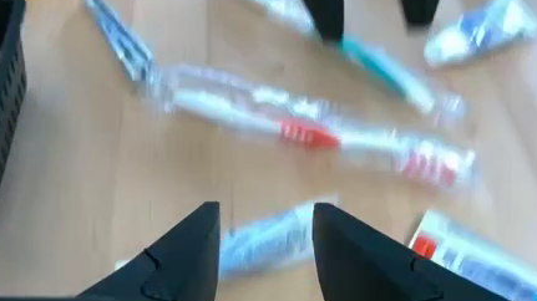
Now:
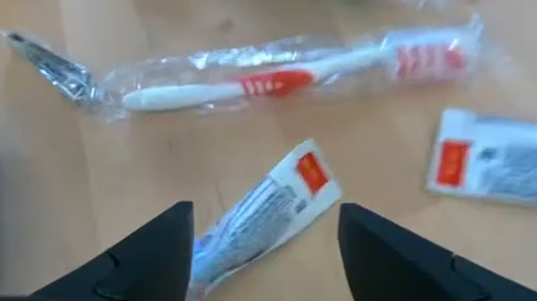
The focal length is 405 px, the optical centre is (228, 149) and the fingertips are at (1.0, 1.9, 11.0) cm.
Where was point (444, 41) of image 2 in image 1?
[444, 159]
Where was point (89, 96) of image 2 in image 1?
[148, 82]
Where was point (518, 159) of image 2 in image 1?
[470, 268]
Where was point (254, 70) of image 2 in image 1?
[297, 120]
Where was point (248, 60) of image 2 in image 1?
[294, 109]
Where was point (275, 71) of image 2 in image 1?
[313, 128]
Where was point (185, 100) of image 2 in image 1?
[228, 118]
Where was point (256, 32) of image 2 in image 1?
[301, 85]
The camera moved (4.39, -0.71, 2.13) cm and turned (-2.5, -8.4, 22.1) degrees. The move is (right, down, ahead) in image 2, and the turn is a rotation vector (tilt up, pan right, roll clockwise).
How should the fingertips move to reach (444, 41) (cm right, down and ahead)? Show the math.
Match in image 1: (444, 159)
Lens distortion: small
Without the rotation = (444, 159) rotated by (2.5, 8.4, -22.1) degrees = (510, 40)
Parallax in x = 510 - 444 = 66 px
Pixels from centre = 510 - 228 = 282 px
Depth = (focal length × move right - pixels from centre × move ahead) / parallax = (405 × 4.39 - 282 × 2.13) / 66 = (1777.95 - 600.66) / 66 = 1177.29 / 66 = 17.8 cm
Right of the camera ≈ 9.6 cm
Down from the camera ≈ -4.8 cm
From the fingertips = (right, down, depth) - fingertips = (9.6, -4.8, 17.8) - (1.0, 1.9, 11.0) = (8.6, -6.7, 6.8) cm
Would closing now pinch that exact spot? no
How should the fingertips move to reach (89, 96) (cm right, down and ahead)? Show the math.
Match in image 1: (148, 82)
Lens distortion: small
Without the rotation = (148, 82) rotated by (2.5, 8.4, -22.1) degrees = (184, 89)
Parallax in x = 184 - 89 = 95 px
Pixels from centre = 184 - 228 = -44 px
Depth = (focal length × move right - pixels from centre × move ahead) / parallax = (405 × 4.39 - (-44) × 2.13) / 95 = (1777.95 - (-93.72)) / 95 = 1871.67 / 95 = 19.7 cm
Right of the camera = (x - centre x) × depth / focal length = (89 - 228) × 19.7 / 405 = -6.8 cm
Down from the camera = (y - centre y) × depth / focal length = (96 - 149) × 19.7 / 405 = -2.6 cm
From the fingertips = (right, down, depth) - fingertips = (-6.8, -2.6, 19.7) - (1.0, 1.9, 11.0) = (-7.8, -4.5, 8.7) cm
Would closing now pinch that exact spot? no
